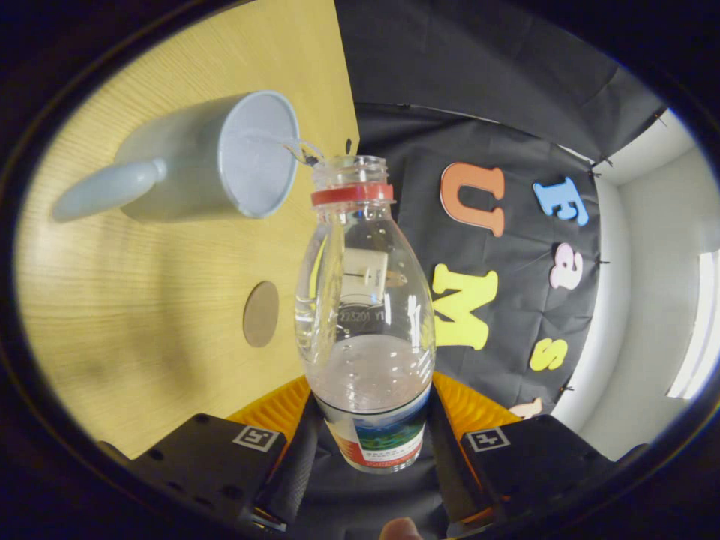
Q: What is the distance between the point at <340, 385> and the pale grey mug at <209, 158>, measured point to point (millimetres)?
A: 130 millimetres.
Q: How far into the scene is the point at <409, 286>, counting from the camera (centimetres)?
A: 9.1 centimetres.
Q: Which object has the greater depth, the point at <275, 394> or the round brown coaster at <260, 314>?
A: The round brown coaster at <260, 314>.
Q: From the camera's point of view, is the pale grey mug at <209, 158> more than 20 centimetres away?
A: No.
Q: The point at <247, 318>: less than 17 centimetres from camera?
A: No.
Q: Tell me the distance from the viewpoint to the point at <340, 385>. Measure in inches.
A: 3.6 inches.
